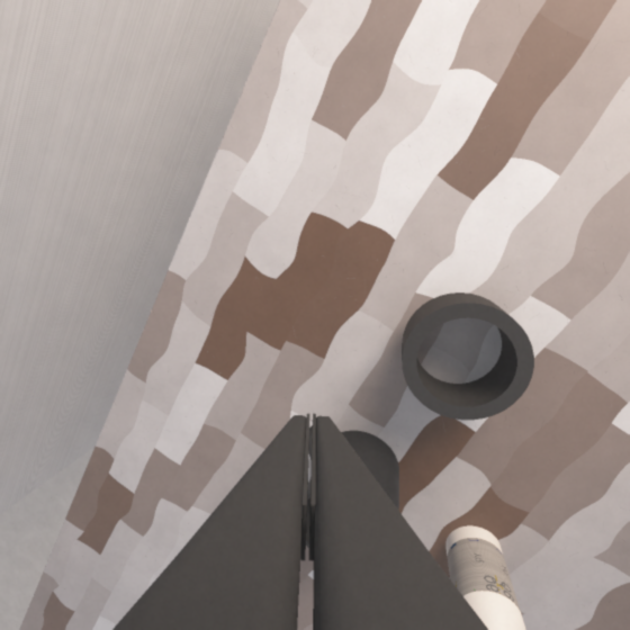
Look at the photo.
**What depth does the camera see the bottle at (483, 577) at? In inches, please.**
Around 12.8 inches

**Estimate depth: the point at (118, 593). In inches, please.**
Around 20.9 inches

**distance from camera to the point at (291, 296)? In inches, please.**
Around 14.5 inches

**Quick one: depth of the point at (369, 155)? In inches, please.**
Around 12.7 inches

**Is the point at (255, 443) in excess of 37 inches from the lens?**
Nope

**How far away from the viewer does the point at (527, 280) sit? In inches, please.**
Around 12.4 inches

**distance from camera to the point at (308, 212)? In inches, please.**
Around 13.6 inches

